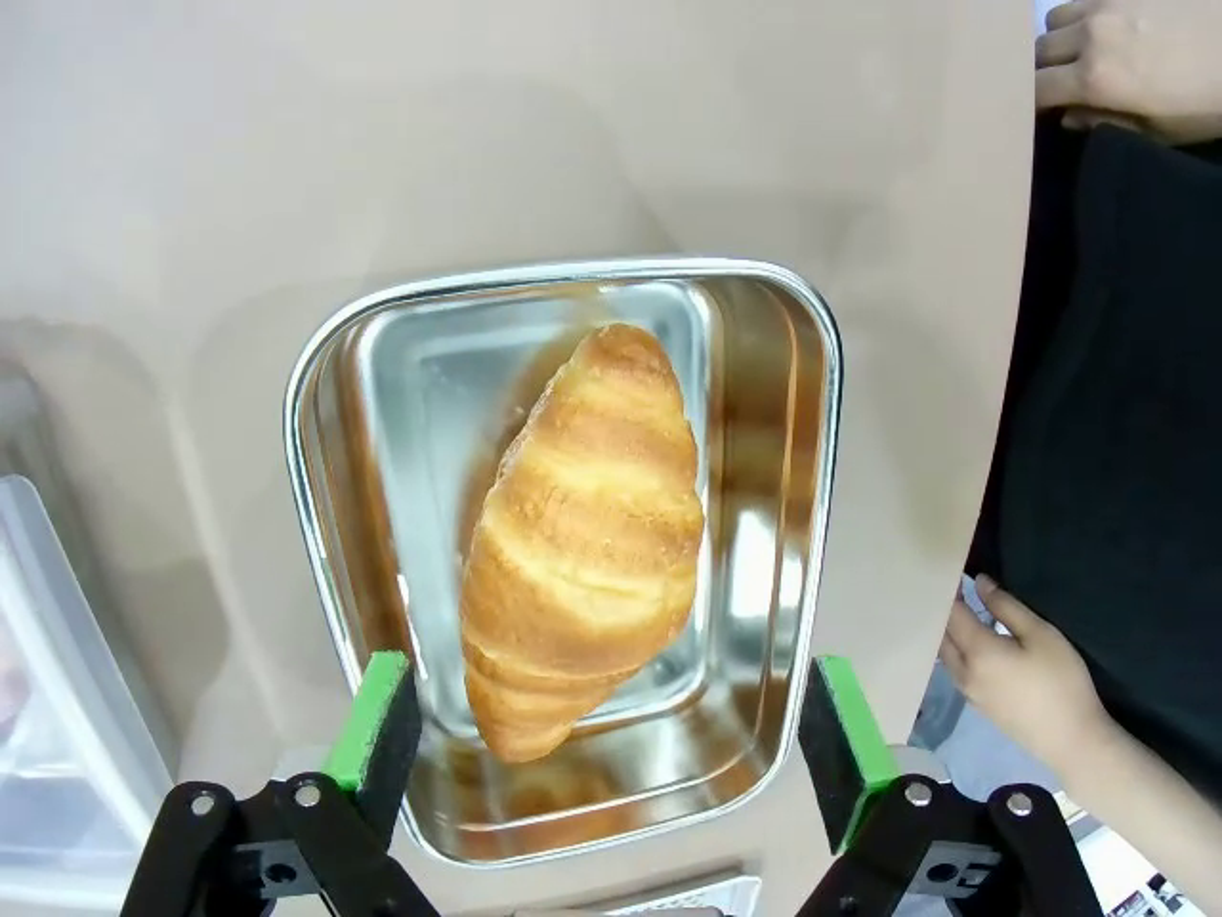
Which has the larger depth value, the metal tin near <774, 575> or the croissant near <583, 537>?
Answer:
The metal tin.
